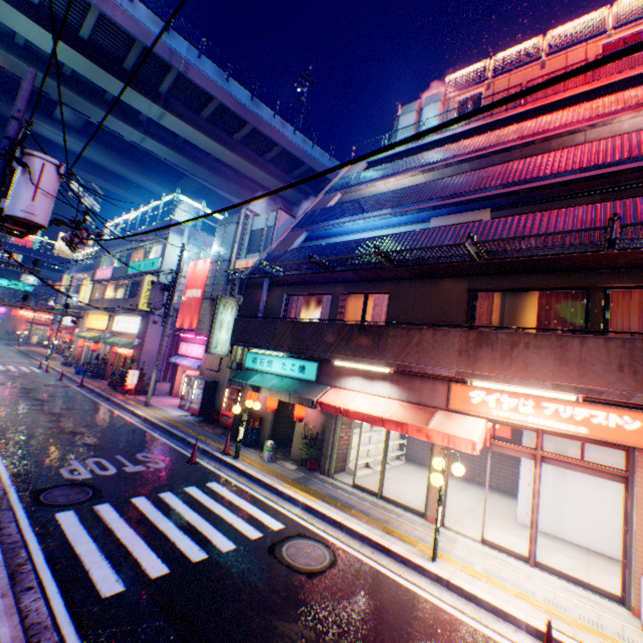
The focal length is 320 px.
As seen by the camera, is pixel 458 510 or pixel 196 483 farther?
pixel 458 510

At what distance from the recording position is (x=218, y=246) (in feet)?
70.7

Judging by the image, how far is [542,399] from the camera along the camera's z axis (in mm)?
7773

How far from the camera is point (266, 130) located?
30.6 metres

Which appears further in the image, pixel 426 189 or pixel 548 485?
pixel 426 189

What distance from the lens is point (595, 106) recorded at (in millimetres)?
11602

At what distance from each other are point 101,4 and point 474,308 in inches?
1192

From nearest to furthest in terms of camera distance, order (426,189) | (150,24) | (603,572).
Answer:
(603,572) → (426,189) → (150,24)

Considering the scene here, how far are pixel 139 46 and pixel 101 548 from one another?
31173 mm

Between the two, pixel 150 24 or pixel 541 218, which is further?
pixel 150 24

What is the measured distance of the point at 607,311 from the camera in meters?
7.87

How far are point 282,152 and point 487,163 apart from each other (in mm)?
24581

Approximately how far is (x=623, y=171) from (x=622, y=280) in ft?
11.0

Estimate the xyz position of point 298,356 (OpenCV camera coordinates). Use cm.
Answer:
(-91, 140, 1298)

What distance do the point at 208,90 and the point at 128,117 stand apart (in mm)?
9598

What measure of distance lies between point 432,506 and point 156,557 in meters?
7.04

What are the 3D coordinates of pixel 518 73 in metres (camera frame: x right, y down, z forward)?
(9.82, -12.32, 16.00)

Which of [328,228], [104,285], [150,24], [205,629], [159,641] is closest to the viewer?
[159,641]

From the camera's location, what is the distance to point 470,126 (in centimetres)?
1611

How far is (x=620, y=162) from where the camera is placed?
870cm

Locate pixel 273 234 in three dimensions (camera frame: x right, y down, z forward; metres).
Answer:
(-2.76, -5.02, 18.58)

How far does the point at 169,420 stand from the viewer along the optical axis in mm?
16156

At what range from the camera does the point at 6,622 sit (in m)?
4.17
